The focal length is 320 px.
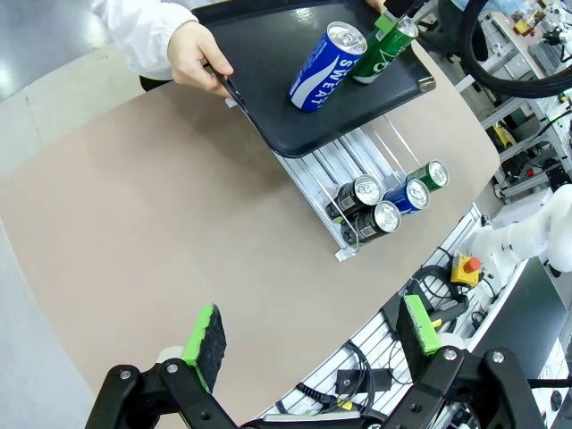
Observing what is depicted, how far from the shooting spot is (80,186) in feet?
1.56

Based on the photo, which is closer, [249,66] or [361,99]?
[249,66]

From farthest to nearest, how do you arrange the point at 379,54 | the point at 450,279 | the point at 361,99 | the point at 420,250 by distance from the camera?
1. the point at 450,279
2. the point at 420,250
3. the point at 361,99
4. the point at 379,54

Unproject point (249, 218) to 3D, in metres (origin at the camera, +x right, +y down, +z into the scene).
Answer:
(-0.061, 0.000, 0.557)

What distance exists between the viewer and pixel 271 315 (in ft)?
1.73

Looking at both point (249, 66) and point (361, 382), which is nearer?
point (249, 66)

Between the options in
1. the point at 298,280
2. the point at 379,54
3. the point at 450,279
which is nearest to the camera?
the point at 379,54

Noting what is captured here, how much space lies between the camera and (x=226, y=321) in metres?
0.50

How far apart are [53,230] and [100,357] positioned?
22.3cm

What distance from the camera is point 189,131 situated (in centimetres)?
56.0

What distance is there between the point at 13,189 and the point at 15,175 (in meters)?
0.03

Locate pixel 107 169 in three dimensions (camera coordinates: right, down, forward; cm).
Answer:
(-30.6, -8.5, 49.7)

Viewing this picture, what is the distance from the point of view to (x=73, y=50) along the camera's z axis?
1392mm

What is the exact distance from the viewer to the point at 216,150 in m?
0.57

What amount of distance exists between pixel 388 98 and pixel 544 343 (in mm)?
1067

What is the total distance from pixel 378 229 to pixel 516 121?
2.50 meters

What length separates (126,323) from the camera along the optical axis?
0.45m

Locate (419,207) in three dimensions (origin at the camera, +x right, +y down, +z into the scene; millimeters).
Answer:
(223, -18, 505)

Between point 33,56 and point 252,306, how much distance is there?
1.95 meters

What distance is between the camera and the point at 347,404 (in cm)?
63.5

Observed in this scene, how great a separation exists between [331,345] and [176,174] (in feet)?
1.33

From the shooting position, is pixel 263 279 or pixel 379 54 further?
pixel 263 279

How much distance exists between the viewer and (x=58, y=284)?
1.397ft
